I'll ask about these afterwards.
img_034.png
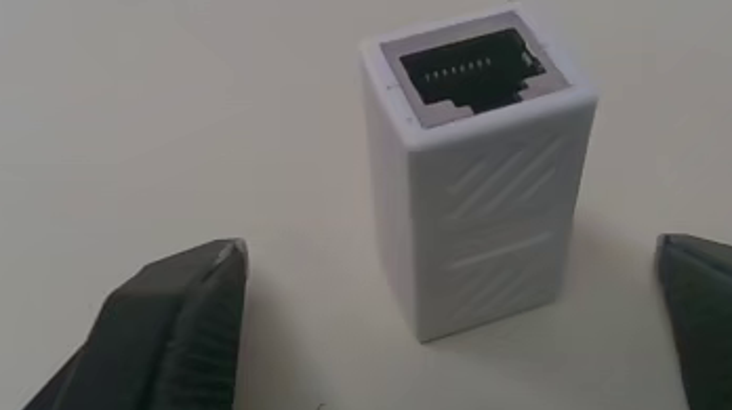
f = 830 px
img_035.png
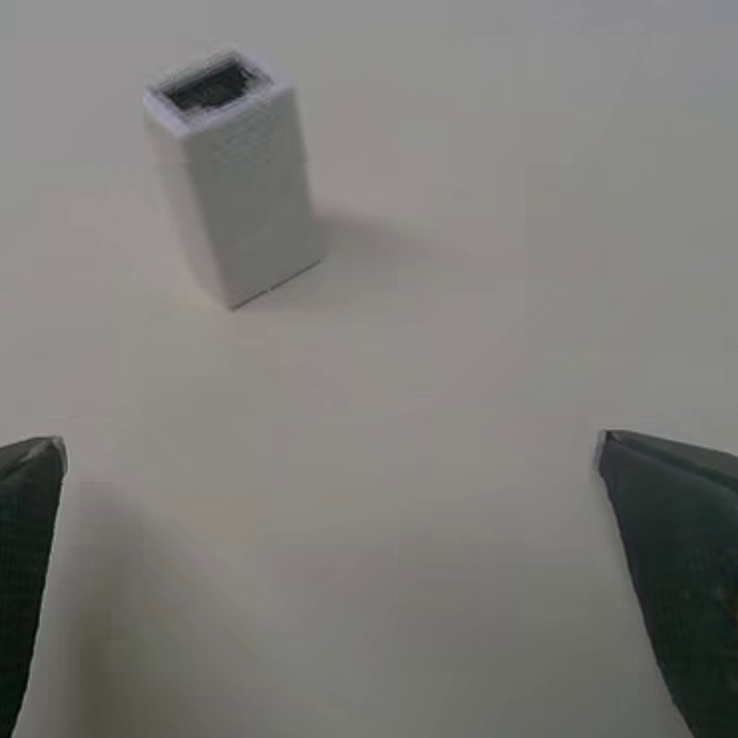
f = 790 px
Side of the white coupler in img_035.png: left.
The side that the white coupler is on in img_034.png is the right.
